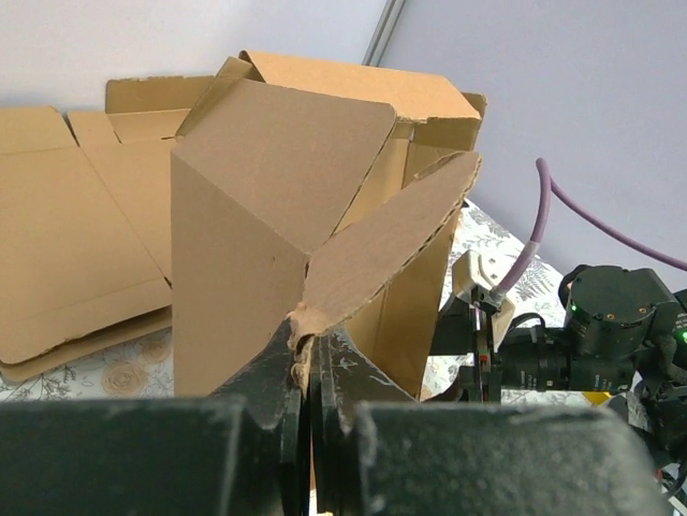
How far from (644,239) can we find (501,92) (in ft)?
1.146

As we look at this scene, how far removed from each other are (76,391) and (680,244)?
0.854 meters

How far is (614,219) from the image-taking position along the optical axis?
0.796 meters

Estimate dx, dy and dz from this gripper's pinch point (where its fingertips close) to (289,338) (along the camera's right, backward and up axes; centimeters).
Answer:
(-0.4, 3.8, 0.1)

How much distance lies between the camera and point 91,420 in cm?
3.1

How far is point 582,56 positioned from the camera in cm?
75.8

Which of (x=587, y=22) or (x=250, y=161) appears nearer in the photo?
(x=250, y=161)

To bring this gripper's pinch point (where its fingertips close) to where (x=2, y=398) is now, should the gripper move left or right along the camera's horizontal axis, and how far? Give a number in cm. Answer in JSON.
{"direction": "left", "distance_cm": 27.4}

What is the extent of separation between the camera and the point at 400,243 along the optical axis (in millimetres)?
113

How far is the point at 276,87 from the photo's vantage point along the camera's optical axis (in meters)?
0.262

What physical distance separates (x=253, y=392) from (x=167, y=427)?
0.049 m

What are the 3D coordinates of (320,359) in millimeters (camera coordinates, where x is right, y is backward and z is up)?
(-5, -97, -21)

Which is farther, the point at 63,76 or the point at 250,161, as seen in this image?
the point at 63,76

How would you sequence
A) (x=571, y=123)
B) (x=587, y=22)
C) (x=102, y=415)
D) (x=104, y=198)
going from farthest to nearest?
(x=571, y=123)
(x=587, y=22)
(x=104, y=198)
(x=102, y=415)

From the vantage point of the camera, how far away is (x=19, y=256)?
0.454 m

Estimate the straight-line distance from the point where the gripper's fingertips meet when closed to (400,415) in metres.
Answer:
0.117

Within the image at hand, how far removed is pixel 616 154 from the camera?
0.766 m

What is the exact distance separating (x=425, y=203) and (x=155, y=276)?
0.447 m

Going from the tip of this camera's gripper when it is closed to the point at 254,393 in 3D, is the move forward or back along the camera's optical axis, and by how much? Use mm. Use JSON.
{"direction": "back", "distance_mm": 71}

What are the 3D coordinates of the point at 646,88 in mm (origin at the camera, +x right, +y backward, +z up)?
(458, -716, 256)

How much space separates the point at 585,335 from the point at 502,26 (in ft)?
2.162

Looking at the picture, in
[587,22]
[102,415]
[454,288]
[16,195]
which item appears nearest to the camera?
[102,415]

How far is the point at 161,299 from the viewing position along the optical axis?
18.28 inches

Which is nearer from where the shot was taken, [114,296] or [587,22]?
[114,296]

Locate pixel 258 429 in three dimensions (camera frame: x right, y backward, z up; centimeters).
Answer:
(-0.8, -4.1, -1.6)

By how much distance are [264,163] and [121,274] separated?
0.324 metres

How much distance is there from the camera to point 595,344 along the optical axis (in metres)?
0.370
